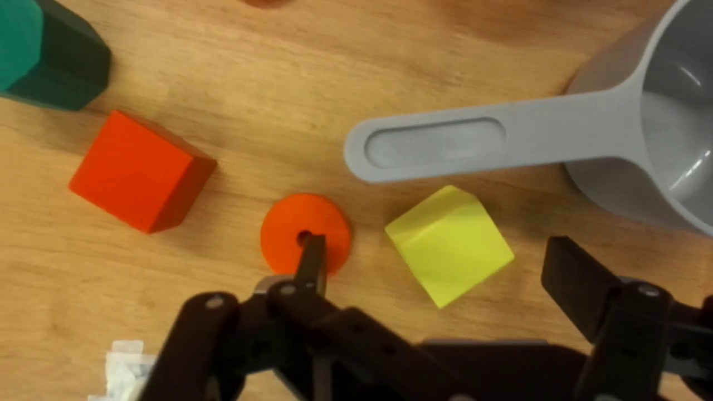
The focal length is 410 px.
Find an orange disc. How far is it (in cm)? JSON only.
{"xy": [284, 229], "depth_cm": 16.2}
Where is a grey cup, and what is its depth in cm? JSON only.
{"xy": [610, 190], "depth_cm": 14.8}
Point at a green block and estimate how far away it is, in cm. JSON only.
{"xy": [69, 64], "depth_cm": 14.3}
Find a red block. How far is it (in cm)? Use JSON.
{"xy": [133, 172], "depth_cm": 14.0}
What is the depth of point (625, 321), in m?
0.095
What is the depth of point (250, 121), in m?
0.170
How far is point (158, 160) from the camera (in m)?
0.141
